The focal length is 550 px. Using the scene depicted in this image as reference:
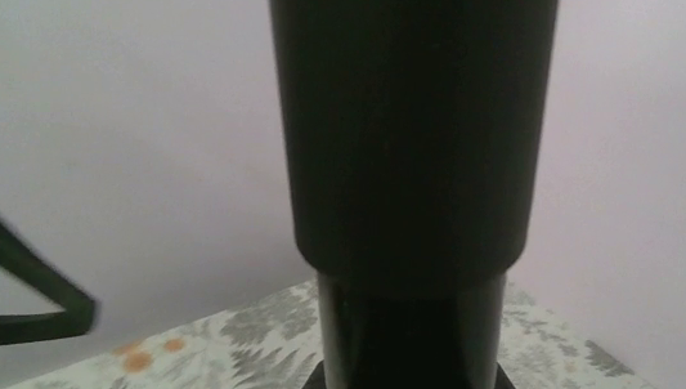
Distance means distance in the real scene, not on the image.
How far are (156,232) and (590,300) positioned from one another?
1.597ft

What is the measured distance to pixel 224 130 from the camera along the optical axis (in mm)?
641

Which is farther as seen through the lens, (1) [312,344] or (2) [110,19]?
(1) [312,344]

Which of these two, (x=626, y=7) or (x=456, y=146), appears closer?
(x=456, y=146)

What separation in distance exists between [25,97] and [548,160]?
51.6 centimetres

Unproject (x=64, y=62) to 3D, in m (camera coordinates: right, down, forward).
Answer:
(-0.257, -0.123, 0.543)

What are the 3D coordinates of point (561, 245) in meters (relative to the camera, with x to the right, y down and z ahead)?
(0.243, 0.056, 0.590)

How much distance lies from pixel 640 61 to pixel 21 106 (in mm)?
560

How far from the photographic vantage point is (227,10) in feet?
1.941

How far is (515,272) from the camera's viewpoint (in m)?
0.668

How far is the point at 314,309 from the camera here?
65.6 centimetres

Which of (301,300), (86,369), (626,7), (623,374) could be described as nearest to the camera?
(626,7)

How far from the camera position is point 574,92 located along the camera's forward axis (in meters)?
0.524

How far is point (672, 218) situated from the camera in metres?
0.459

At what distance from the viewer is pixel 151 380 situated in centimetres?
57.1

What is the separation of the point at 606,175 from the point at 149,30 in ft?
1.541

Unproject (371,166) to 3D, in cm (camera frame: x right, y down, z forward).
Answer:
(0.3, -0.2, 4.8)

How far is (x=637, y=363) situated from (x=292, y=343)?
1.186 feet

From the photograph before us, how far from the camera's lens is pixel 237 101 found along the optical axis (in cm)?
63.5

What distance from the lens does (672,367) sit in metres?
0.494

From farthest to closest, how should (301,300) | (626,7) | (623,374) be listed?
(301,300) → (623,374) → (626,7)

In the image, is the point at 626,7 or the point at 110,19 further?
the point at 110,19

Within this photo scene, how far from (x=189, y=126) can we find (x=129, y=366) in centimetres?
25.7
